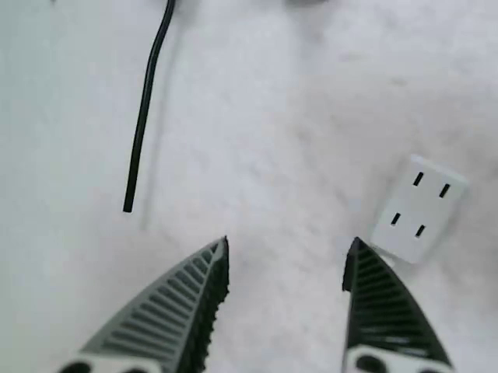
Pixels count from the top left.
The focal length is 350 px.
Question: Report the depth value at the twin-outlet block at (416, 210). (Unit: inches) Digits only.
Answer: 6.8

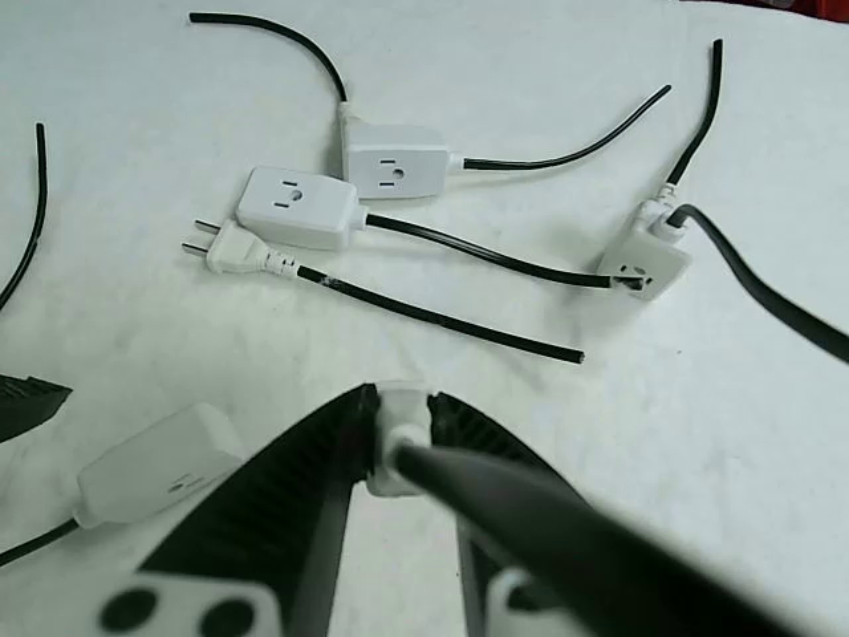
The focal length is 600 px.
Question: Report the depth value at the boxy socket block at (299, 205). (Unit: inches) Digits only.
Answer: 10.4

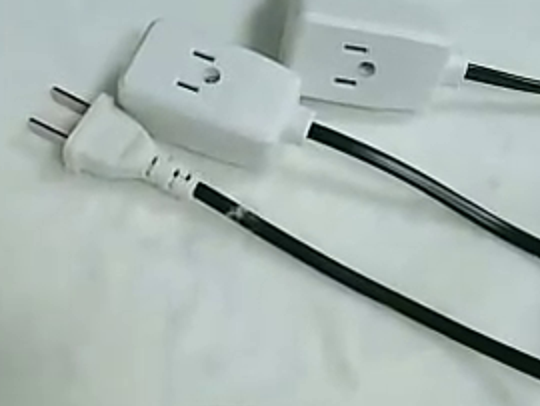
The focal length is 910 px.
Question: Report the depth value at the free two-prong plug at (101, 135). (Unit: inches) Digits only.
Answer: 10.2

